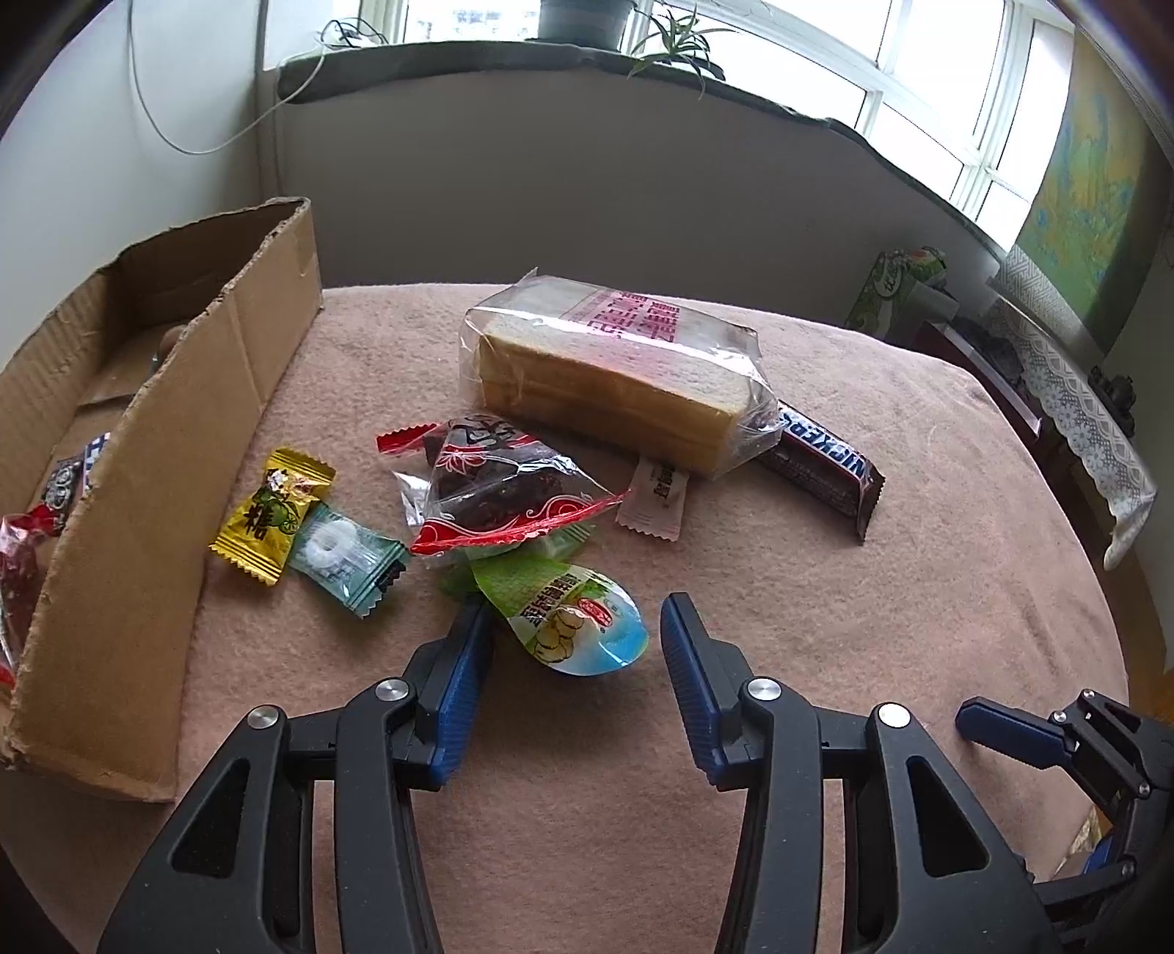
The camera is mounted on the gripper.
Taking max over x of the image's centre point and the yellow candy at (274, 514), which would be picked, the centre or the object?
the centre

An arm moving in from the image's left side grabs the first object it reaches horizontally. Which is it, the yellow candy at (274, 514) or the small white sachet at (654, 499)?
the yellow candy

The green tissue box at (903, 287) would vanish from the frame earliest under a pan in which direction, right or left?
left

